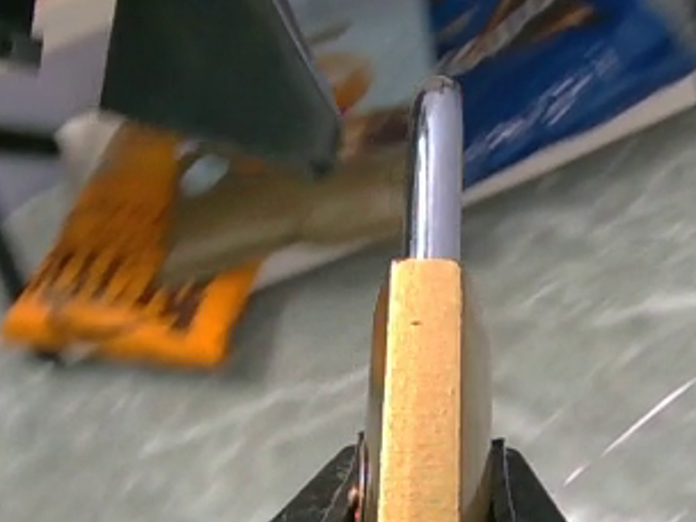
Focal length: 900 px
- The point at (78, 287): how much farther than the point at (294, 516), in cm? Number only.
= 49.1
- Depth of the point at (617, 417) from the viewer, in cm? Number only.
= 47.0
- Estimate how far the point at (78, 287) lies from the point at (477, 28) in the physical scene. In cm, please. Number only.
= 31.3
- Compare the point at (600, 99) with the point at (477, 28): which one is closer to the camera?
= point at (600, 99)
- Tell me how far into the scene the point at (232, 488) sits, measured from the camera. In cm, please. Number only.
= 53.5
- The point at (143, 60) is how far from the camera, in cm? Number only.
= 22.3
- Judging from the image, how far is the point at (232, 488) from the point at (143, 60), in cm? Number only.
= 36.2
